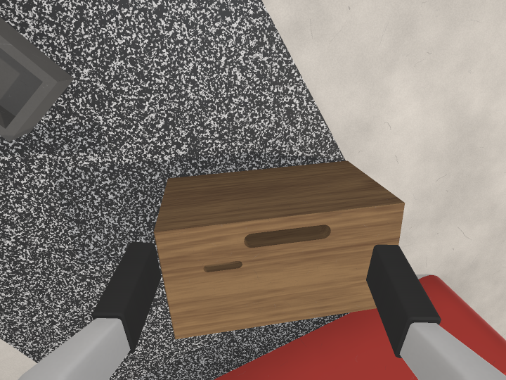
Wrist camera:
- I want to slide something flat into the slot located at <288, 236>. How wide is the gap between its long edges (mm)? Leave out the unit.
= 8
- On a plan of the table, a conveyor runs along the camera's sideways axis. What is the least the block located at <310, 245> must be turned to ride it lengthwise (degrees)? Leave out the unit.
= 3
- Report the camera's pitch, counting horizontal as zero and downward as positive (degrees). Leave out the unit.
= 66
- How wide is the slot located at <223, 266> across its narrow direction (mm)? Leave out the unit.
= 5
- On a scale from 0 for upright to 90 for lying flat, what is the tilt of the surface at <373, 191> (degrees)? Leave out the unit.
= 0
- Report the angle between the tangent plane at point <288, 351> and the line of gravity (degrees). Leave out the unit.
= 0
